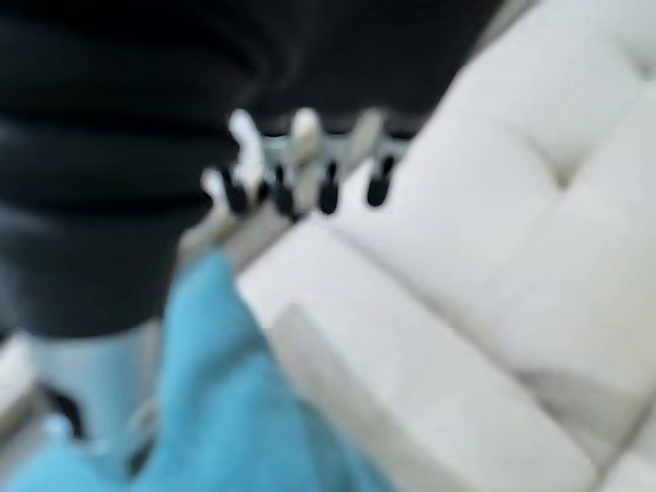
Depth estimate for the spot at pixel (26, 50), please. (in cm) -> 4.3 cm
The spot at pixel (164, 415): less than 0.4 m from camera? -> Yes
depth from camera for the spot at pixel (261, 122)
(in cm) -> 10.1 cm
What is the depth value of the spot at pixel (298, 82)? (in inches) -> 2.9 in
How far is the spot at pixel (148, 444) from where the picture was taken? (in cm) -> 16.4 cm
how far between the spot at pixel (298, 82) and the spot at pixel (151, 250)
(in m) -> 0.050 m
